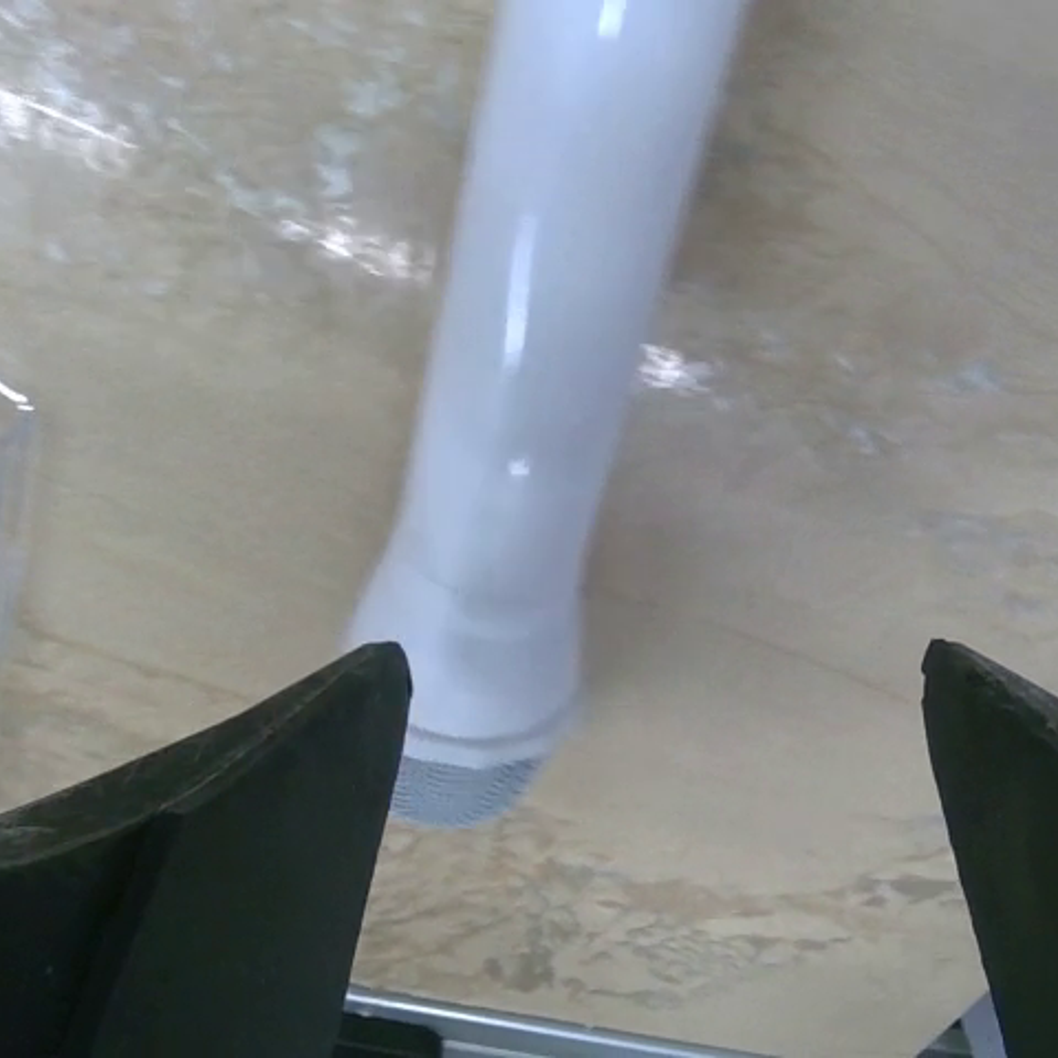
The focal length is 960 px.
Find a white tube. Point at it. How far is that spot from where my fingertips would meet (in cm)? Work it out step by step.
Where the fingertips would meet: at (658, 712), depth ≈ 14.8 cm
White tube: at (602, 78), depth ≈ 12.6 cm
Forward = object depth − fingertip depth = 12.6 − 14.8 = -2.2 cm
Right of the fingertips ≈ -0.7 cm
Down from the fingertips ≈ -8.7 cm
Distance = √(forward² + right² + down²) = √((-2.2)² + (-0.7)² + (-8.7)²) = 9.0 cm
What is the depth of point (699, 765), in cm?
25.2
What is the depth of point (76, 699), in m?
0.23
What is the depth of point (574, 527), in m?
0.17
